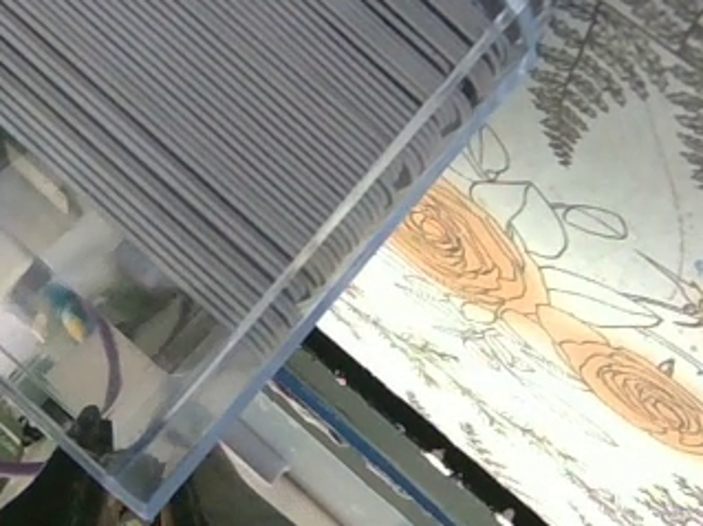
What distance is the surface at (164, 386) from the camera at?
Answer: Somewhere near 8.6 cm.
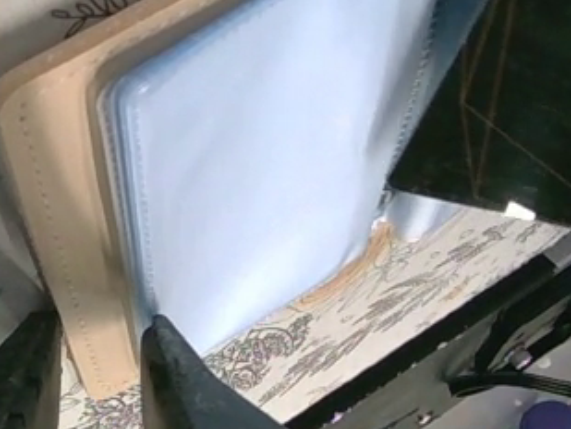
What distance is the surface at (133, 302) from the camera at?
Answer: Somewhere near 14.1 cm.
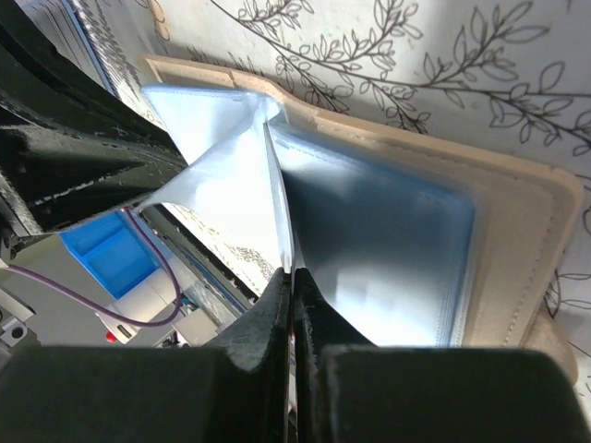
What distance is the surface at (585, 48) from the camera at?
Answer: Somewhere near 5.6 cm.
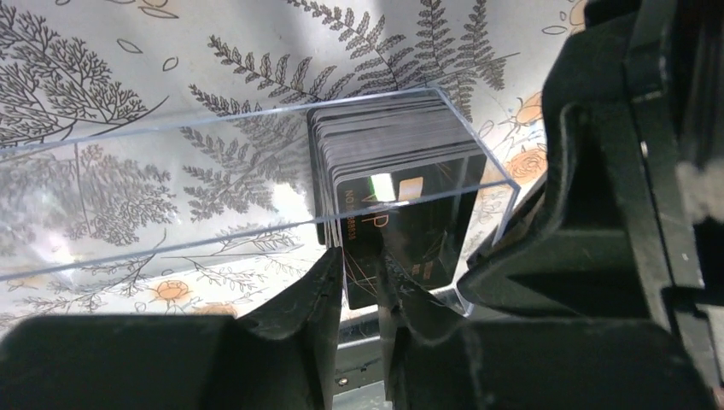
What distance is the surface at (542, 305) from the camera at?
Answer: Somewhere near 12.9 cm.
